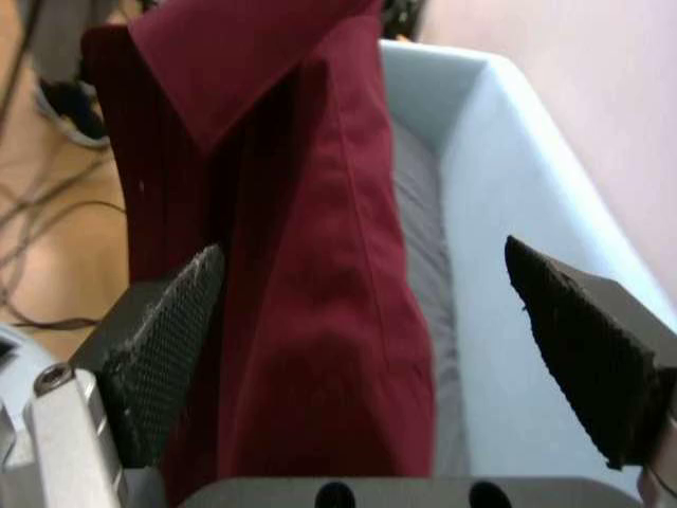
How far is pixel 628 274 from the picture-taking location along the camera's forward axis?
613mm

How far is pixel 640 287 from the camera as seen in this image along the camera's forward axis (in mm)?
591

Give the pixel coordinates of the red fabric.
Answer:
(307,266)
